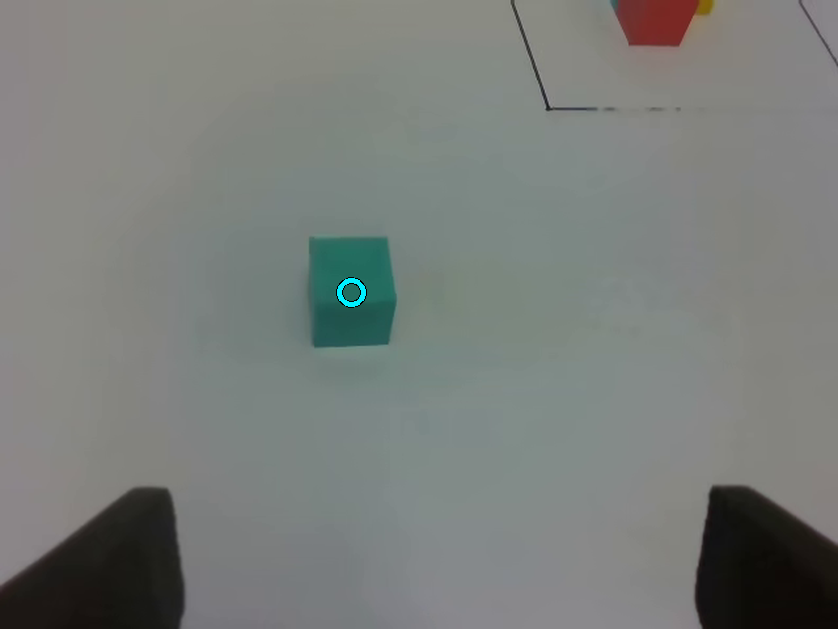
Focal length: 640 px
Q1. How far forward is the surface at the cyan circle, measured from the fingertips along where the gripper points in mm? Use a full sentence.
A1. Ignoring sideways offset, the surface at the cyan circle is ahead of the fingertips along the approach axis by 218 mm.

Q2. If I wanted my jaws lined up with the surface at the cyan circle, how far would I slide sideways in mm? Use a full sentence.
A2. The off-center distance of the surface at the cyan circle from the gripper centerline is 37 mm to the left.

